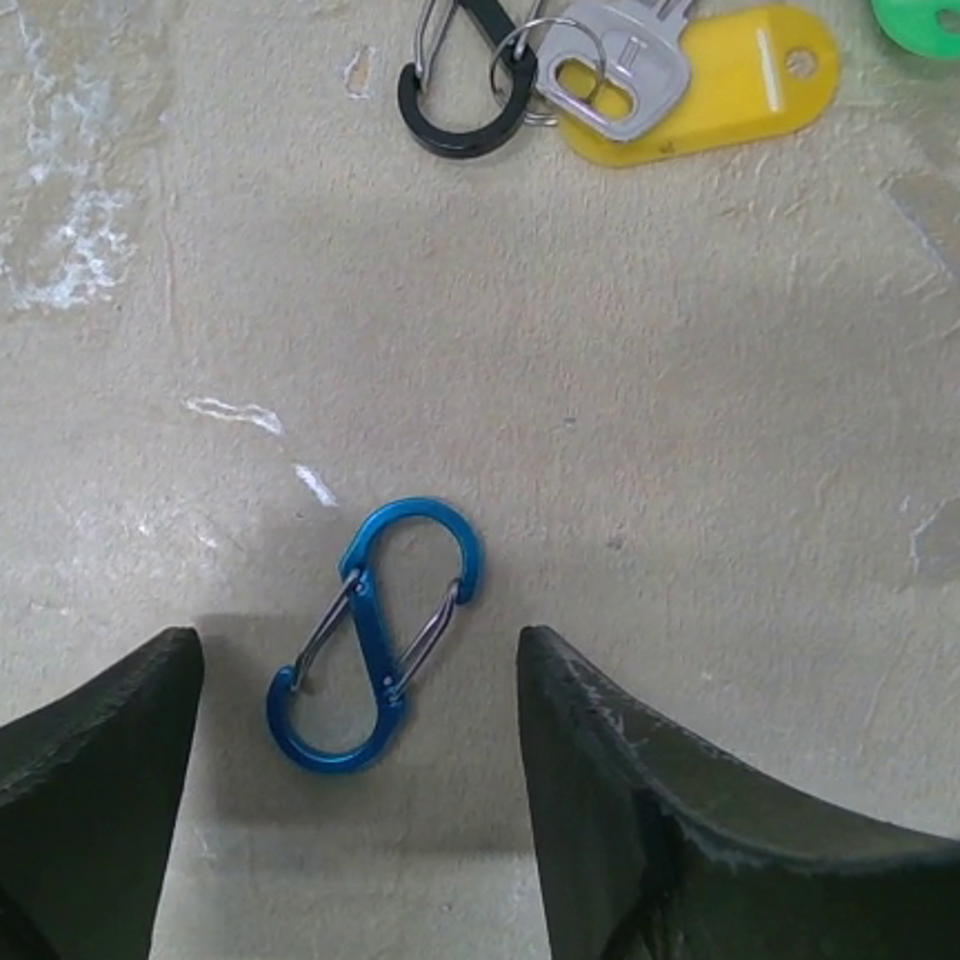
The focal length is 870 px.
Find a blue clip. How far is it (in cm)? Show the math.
Pixel: (390, 672)
Opposite edges: (300, 766), (448, 505)
Apparent size = √((448 − 300)² + (766 − 505)²) = 300 px
Physical size ≈ 5.2 cm
Distance = focal length × physical size / apparent size = 870 × 5.2 / 300 = 15.1 cm
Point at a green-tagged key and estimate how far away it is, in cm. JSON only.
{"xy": [943, 7], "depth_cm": 13.8}
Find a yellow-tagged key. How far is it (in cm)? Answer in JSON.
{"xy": [765, 61], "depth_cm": 14.7}
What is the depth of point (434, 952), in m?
0.154
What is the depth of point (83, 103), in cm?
15.3
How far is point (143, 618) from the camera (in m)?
0.155
